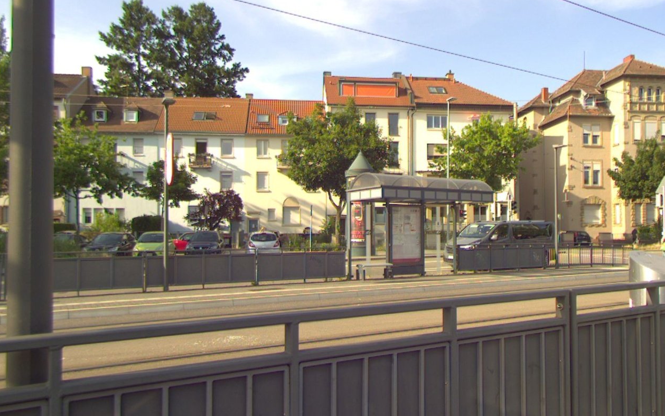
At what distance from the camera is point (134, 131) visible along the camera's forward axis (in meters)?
47.6

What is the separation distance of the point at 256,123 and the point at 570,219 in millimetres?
31799

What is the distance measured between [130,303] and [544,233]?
1813 centimetres

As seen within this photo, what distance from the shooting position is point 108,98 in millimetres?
51171

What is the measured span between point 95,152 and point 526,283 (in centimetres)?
1886

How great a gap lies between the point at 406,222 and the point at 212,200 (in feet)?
90.8

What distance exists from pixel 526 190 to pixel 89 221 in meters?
43.5

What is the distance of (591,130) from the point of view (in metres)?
51.2

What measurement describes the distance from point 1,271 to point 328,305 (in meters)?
7.12

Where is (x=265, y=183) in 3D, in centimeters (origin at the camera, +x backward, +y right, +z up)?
(-4859, -619, 220)

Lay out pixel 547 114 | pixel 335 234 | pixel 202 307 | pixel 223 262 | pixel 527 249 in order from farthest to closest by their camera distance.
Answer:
pixel 547 114 → pixel 335 234 → pixel 527 249 → pixel 223 262 → pixel 202 307

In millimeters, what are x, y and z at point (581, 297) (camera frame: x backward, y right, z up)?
(-11130, 5418, -1874)

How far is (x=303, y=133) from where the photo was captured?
123ft

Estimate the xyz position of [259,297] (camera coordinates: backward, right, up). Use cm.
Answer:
(-1105, -155, -183)

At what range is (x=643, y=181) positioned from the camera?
4115cm

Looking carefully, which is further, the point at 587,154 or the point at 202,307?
the point at 587,154

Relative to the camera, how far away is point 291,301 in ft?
36.3

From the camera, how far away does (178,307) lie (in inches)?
396

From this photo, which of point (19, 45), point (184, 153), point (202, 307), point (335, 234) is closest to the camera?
point (19, 45)

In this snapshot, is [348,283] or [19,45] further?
[348,283]

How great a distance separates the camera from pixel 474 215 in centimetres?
4817

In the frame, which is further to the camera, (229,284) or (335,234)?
(335,234)

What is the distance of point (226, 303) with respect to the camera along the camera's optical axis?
1052cm
